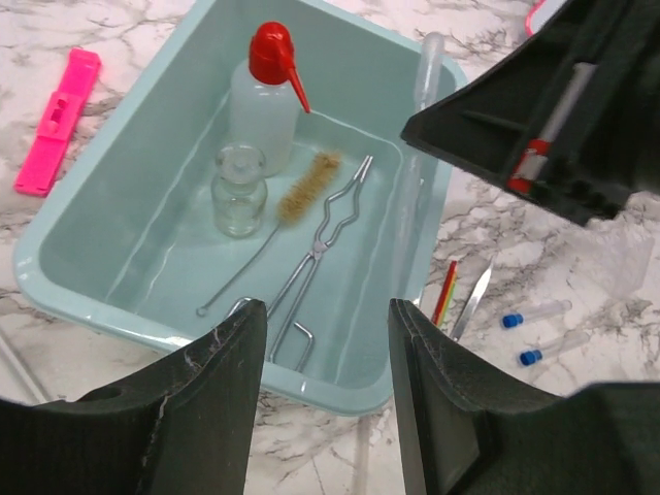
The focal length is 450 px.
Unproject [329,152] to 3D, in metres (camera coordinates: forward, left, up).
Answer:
(0.462, 0.000, 0.098)

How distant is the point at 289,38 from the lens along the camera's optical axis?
0.327m

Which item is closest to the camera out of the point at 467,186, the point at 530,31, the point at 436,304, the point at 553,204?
the point at 553,204

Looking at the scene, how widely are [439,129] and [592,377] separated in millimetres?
360

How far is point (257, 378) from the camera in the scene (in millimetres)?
130

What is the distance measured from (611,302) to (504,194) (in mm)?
166

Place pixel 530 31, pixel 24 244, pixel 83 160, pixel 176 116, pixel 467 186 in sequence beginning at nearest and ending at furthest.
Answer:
pixel 24 244
pixel 83 160
pixel 176 116
pixel 467 186
pixel 530 31

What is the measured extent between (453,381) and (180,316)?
1.073 ft

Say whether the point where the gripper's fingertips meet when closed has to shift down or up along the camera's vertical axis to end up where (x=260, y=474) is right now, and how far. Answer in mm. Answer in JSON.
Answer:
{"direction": "down", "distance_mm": 152}

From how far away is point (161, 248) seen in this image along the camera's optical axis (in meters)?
0.386

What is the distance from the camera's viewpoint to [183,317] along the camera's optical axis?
371 mm

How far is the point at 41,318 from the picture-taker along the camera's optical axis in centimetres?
35.2

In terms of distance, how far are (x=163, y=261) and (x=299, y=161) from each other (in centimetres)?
16.4

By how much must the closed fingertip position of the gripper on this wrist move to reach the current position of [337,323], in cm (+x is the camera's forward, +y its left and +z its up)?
(25.1, -0.7, -4.7)

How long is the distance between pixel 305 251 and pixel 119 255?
0.522 ft

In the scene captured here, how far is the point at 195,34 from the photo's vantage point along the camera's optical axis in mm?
317

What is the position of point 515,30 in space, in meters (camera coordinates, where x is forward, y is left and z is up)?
(0.641, -0.272, 0.318)

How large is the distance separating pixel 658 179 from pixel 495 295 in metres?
0.322

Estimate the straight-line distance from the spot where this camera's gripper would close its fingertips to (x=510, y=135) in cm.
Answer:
10.3

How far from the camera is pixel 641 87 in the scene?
0.136 metres

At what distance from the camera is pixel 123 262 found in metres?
0.336

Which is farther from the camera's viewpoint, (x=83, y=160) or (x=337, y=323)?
(x=337, y=323)

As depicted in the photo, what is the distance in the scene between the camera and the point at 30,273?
0.225 meters

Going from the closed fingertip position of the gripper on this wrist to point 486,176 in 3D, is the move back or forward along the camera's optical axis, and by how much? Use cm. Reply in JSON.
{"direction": "forward", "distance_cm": 3.2}

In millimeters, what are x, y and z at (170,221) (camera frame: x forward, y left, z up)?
(388, 136, 22)

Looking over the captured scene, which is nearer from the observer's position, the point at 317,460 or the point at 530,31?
the point at 317,460

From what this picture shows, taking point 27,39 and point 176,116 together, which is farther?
point 27,39
